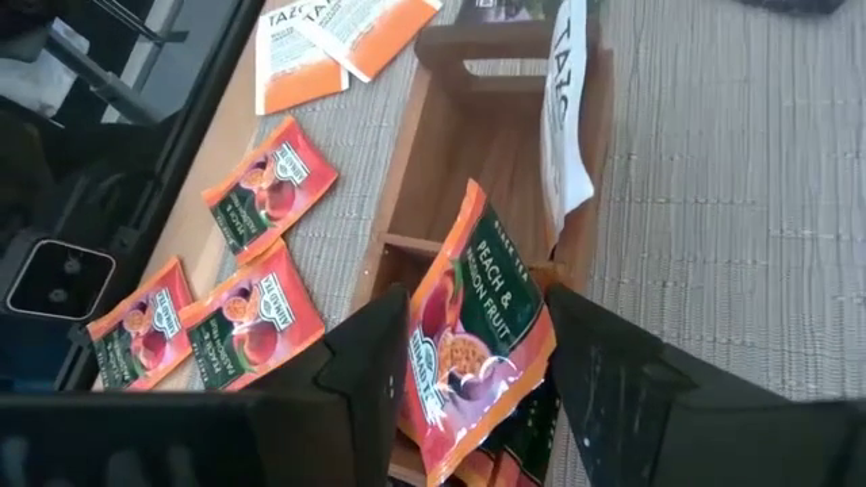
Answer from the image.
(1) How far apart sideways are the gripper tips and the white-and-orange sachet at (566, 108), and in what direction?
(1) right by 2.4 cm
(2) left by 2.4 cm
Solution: 1
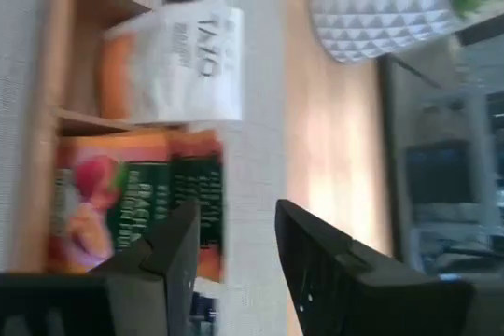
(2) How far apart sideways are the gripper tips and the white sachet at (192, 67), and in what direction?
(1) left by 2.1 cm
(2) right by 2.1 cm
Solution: 1
